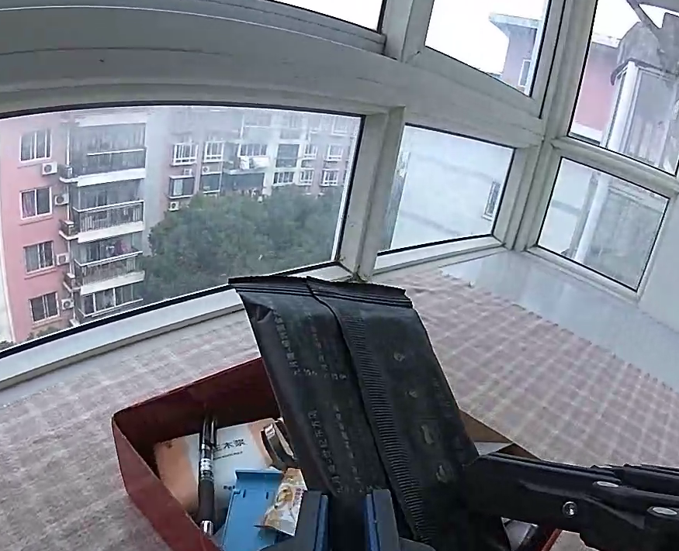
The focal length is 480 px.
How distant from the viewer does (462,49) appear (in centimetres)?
93.1

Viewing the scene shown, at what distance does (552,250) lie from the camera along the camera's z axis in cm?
140.9

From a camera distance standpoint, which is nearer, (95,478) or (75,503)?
(75,503)

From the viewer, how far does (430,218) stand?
1132 millimetres

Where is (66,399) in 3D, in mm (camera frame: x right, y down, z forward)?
(-308, 124, 460)

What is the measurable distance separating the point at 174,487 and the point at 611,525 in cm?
29.7

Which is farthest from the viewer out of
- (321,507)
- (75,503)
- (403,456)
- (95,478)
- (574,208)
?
(574,208)

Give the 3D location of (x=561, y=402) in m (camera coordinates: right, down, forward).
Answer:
(0.325, 0.173, 0.624)

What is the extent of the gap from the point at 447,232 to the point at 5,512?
3.683ft

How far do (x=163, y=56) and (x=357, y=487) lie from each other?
0.490 meters

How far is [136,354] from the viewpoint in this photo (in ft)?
1.856

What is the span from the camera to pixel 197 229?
666 mm

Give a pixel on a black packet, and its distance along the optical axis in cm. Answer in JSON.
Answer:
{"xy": [356, 397], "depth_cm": 14.3}

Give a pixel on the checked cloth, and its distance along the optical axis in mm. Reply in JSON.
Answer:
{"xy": [7, 536], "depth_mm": 280}

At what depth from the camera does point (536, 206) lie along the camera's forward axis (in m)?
1.388

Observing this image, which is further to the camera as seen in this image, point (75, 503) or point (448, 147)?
point (448, 147)

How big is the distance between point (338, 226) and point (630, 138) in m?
0.955

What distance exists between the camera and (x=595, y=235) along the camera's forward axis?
4.275 ft

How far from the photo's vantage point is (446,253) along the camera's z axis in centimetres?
116.5
